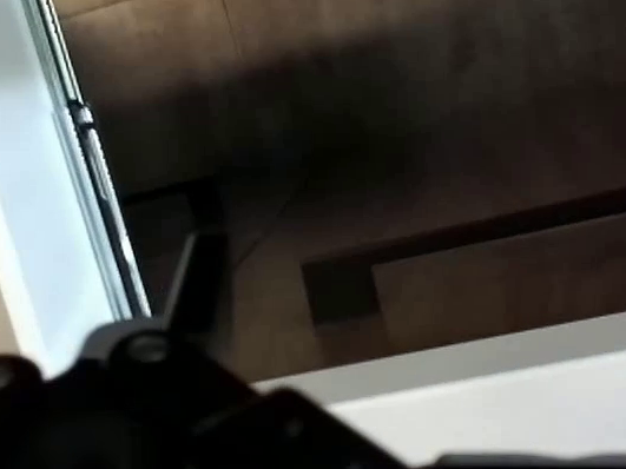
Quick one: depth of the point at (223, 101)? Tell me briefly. Roughly 118.3 cm.
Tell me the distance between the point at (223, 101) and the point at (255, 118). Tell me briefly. Approximately 5.0 cm.
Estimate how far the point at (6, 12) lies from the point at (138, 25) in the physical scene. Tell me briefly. Approximately 76.6 cm.
